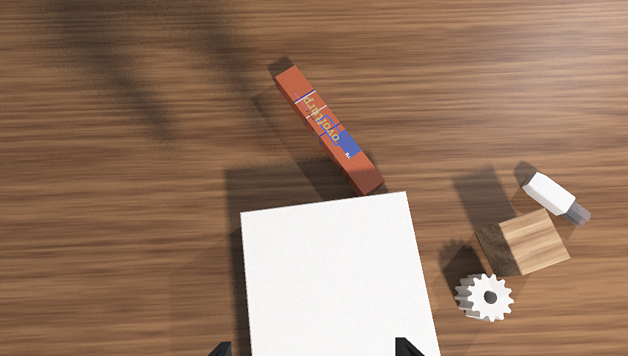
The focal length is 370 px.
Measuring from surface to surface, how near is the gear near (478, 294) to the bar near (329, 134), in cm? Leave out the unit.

8.5

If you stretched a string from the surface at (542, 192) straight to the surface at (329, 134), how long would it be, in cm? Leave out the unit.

15.9

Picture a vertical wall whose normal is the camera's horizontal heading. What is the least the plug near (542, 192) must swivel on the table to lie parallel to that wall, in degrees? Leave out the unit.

41

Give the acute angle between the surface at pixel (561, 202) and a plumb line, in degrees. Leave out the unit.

89

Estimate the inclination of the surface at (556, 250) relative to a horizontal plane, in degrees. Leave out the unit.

0

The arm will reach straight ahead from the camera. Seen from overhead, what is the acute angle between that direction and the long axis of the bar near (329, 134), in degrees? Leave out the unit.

39

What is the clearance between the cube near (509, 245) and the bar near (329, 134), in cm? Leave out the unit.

7.5

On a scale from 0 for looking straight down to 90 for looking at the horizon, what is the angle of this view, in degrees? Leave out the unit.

17

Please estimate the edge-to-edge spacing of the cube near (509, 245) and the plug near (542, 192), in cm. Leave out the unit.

1.9

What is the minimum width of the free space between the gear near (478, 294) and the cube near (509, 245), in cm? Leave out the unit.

0.6

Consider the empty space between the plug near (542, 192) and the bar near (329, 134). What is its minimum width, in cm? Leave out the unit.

10.5

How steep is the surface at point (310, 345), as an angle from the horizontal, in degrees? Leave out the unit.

0

